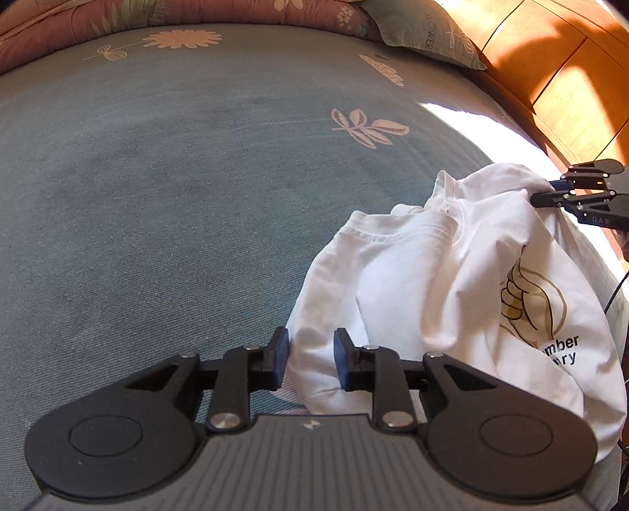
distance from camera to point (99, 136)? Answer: Approx. 229 mm
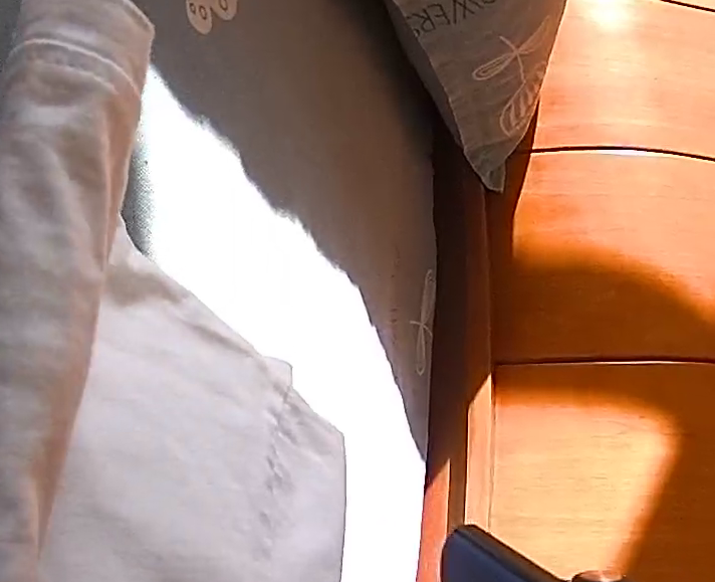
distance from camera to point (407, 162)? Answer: Approx. 768 mm
